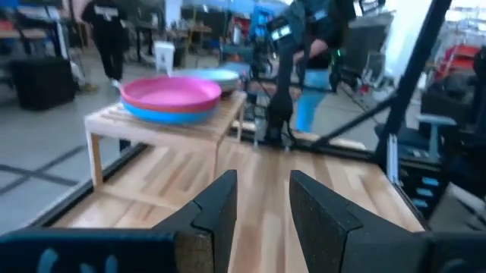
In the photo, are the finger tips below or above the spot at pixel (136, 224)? Above.
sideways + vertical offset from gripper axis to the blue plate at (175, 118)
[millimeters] Left: 136 mm, down: 61 mm.
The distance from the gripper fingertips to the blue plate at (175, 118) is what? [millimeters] About 360 mm.
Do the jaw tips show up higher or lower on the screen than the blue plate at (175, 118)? Lower.
